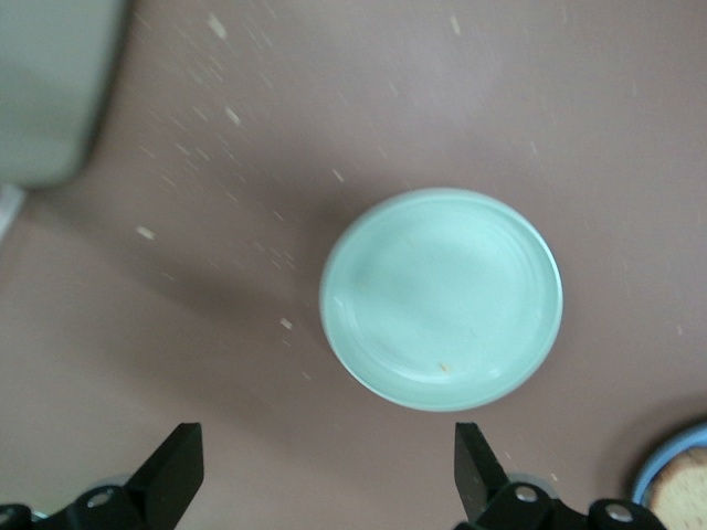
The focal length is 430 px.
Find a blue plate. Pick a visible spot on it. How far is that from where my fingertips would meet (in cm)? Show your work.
Where the fingertips would meet: pixel (330, 431), depth: about 16.4 cm
Blue plate: pixel (440, 295), depth: about 37.6 cm
Ahead = object depth - fingertip depth = 37.6 - 16.4 = 21.2 cm
Right of the fingertips: about 8.3 cm
Down from the fingertips: about -4.0 cm
Straight-line distance = sqrt(ahead^2 + right^2 + down^2) = sqrt(21.2^2 + 8.3^2 + (-4.0)^2) = 23.1 cm
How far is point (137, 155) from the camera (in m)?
0.36
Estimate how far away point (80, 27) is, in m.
0.29
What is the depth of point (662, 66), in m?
0.31
